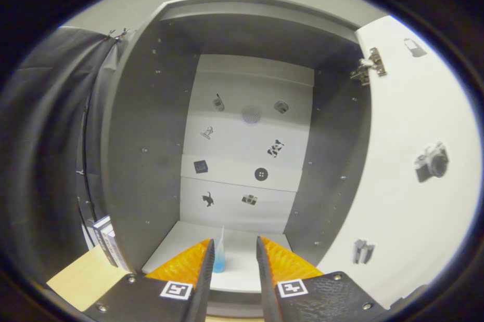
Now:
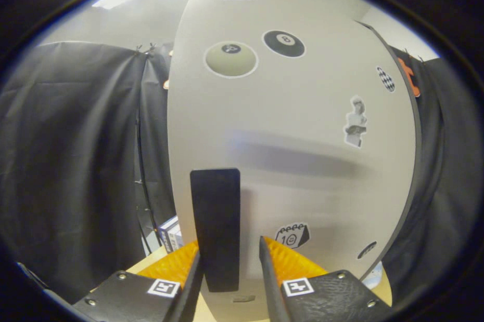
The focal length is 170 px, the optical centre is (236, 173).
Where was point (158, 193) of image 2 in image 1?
[97, 187]
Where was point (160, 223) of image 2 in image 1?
[97, 219]
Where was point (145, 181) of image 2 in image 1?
[86, 172]
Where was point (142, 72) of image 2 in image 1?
[105, 58]
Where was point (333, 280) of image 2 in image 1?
on the gripper
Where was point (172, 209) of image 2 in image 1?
[109, 205]
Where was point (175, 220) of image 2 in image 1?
[108, 219]
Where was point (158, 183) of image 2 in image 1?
[97, 176]
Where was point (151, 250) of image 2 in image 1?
[93, 245]
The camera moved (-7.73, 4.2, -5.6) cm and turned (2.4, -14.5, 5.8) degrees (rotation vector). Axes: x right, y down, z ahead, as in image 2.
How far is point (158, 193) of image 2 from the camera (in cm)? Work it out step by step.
In image 1: (97, 187)
Lens distortion: too large to triangulate
Depth ≈ 80.0 cm
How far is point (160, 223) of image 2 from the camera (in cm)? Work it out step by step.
In image 1: (97, 219)
Lens distortion: too large to triangulate
Depth ≈ 84.0 cm
